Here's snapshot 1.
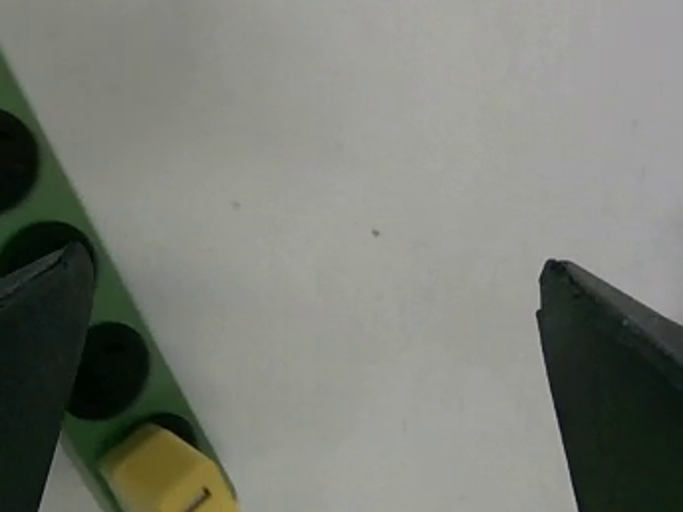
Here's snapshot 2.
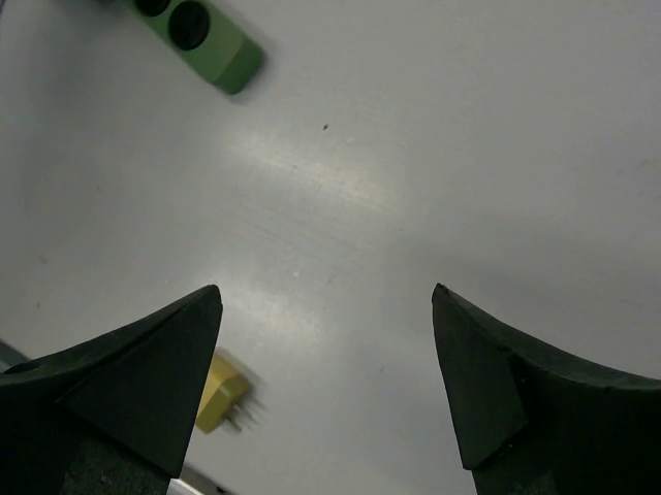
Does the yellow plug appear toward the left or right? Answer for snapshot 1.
left
